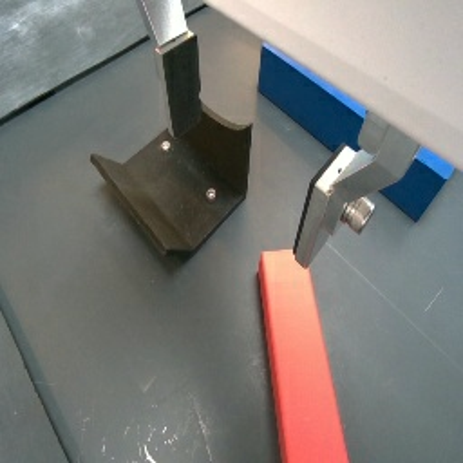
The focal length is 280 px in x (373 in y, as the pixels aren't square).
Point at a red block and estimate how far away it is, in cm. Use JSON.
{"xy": [308, 413], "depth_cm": 19.2}
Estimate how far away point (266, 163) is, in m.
0.326
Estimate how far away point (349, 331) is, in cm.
24.2
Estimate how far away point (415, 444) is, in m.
0.206
